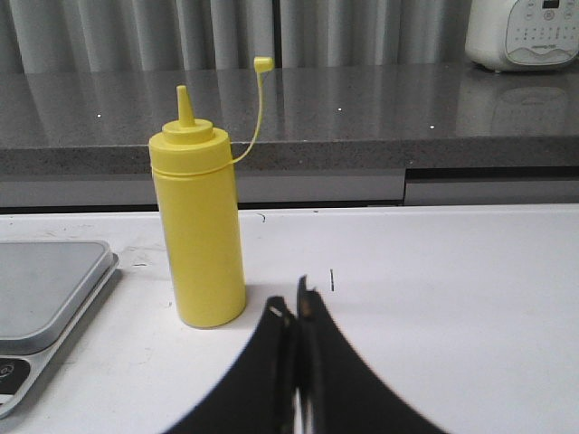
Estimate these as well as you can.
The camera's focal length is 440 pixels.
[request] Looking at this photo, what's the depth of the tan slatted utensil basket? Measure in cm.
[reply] Not found.
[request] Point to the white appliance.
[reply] (525, 31)
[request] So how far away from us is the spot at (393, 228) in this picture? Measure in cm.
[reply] 54.6 cm.
